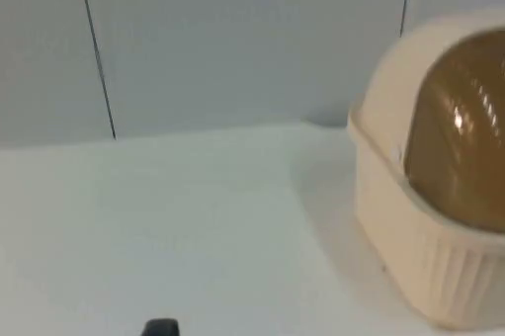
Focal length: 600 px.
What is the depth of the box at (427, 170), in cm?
54.1
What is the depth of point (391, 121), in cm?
56.4
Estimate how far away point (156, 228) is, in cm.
71.4
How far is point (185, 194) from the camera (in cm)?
76.6
